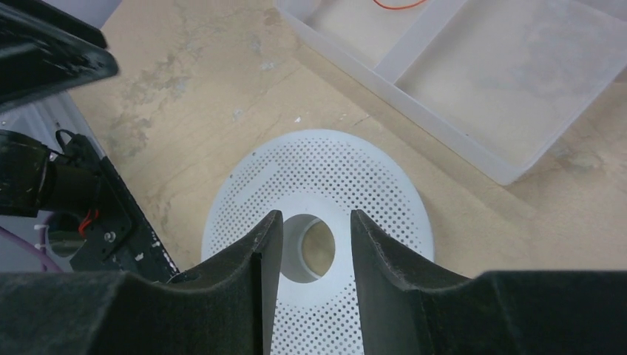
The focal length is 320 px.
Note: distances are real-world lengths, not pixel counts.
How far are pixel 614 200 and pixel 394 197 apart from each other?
0.569 feet

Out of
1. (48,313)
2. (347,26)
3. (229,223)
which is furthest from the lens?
(347,26)

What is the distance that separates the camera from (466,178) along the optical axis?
286mm

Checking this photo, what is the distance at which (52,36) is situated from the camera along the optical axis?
16.1cm

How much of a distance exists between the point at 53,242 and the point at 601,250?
635mm

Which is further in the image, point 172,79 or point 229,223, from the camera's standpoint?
point 172,79

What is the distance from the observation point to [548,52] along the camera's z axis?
0.922ft

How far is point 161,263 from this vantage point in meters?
0.39

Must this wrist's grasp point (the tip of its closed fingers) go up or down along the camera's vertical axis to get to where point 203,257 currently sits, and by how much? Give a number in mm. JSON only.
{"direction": "down", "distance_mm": 51}

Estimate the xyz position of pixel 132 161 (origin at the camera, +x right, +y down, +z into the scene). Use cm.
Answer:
(-25.9, -2.9, 44.1)

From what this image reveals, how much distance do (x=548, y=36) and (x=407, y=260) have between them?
308mm

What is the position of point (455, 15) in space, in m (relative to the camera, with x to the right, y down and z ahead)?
(0.135, -0.167, 0.317)

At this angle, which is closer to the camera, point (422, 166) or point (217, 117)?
point (422, 166)

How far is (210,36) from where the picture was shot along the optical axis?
1.424 feet

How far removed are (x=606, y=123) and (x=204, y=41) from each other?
45.3 centimetres

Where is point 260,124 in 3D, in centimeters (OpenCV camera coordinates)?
(-6.9, -6.8, 37.7)

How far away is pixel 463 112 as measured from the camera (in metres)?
0.30

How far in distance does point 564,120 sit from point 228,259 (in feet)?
0.99

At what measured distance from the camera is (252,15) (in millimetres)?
414

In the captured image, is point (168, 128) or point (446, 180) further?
point (168, 128)

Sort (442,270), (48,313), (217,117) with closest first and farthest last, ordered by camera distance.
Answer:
(48,313), (442,270), (217,117)

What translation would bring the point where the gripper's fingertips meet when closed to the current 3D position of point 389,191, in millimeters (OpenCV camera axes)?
(53, -9, 89)

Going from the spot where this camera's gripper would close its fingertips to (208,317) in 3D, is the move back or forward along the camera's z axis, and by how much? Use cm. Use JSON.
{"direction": "back", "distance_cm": 9.8}

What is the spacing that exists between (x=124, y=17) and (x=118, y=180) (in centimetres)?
27.7

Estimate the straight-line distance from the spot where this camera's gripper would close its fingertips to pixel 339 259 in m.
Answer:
0.11

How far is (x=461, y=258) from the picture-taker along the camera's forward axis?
0.905 feet

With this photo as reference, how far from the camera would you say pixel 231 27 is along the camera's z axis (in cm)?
42.3
